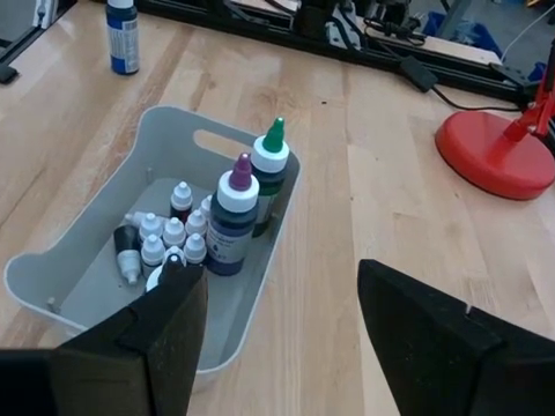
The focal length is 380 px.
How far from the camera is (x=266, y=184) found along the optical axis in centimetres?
28.3

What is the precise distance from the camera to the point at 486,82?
618 millimetres

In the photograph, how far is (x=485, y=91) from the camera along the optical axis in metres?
0.622

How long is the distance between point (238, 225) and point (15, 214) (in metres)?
0.197

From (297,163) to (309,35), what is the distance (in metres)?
0.368

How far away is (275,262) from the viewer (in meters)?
0.328

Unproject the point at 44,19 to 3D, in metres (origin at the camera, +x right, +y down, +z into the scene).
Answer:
(-0.317, -0.257, 0.479)

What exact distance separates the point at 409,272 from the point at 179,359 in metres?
0.321

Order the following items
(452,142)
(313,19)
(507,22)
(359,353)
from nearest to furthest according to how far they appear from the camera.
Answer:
(359,353) < (452,142) < (313,19) < (507,22)

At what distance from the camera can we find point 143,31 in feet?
1.736

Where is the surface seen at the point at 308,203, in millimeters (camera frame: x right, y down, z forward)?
(30, -4, 384)

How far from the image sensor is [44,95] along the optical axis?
0.396 m

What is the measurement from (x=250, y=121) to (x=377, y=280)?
1.246 feet

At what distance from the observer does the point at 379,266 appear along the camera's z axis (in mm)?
100

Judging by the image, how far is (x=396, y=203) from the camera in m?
0.415

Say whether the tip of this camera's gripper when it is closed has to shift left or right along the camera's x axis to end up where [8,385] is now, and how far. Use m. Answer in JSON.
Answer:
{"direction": "left", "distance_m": 0.027}

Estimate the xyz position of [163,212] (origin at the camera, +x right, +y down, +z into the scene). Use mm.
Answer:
(-104, 4, 331)

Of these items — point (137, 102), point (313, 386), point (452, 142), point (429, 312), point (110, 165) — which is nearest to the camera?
point (429, 312)

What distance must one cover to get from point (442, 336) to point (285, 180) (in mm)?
242

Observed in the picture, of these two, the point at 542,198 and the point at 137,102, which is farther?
the point at 542,198

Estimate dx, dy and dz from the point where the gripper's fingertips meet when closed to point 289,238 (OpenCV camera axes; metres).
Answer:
(0.009, 0.009, 0.240)

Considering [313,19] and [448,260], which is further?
[313,19]

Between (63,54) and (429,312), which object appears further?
(63,54)

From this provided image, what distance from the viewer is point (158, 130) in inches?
12.43

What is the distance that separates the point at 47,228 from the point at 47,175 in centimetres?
6.2

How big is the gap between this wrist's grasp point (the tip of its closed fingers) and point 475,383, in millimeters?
57

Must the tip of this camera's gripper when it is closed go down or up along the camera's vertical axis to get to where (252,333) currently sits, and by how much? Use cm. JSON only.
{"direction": "down", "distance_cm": 7.6}
